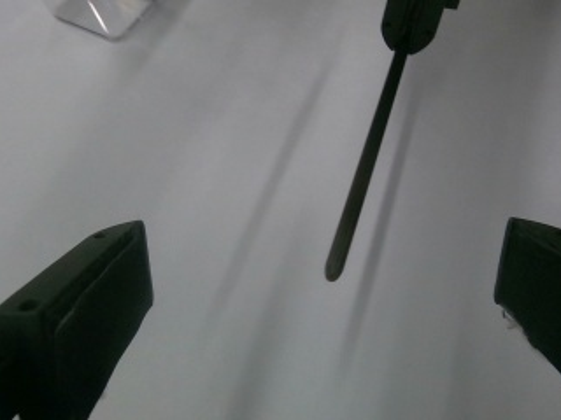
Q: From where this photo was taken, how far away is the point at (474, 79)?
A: 233 millimetres
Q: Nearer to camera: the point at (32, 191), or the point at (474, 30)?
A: the point at (32, 191)
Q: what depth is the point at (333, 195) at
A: 206 millimetres
